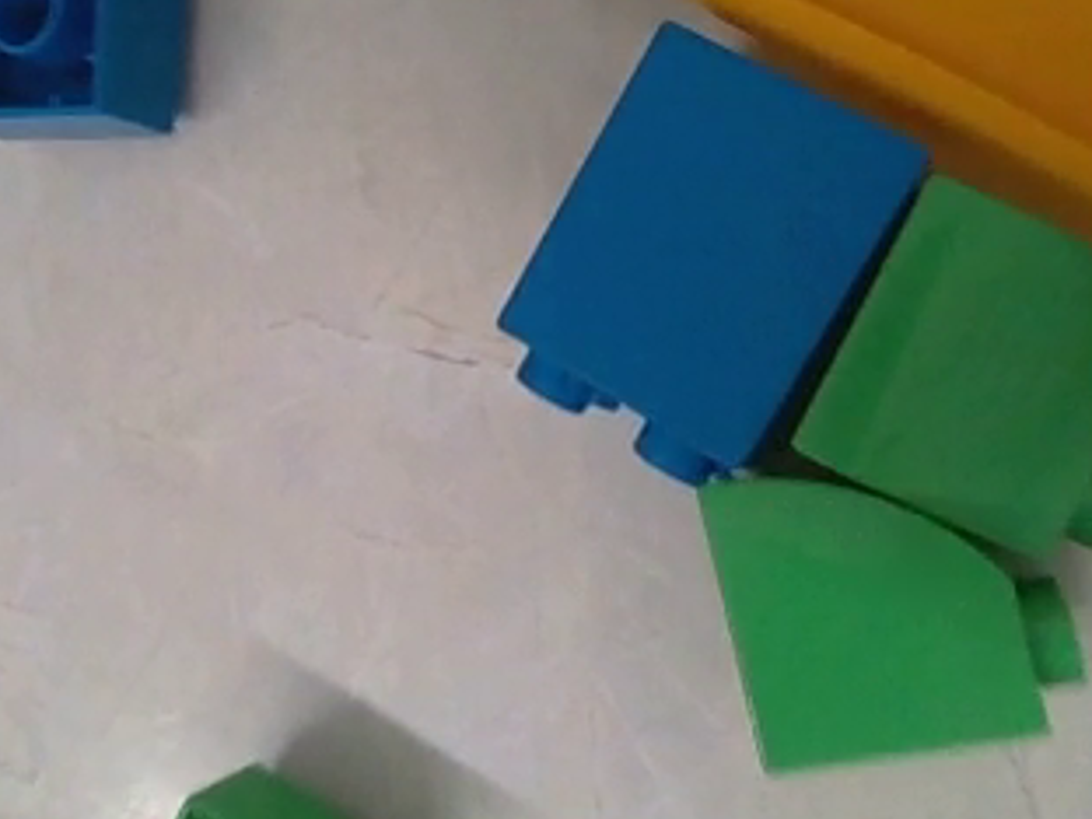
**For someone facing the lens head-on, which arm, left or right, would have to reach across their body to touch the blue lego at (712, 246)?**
Right.

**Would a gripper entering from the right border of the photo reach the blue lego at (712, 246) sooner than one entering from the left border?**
Yes.

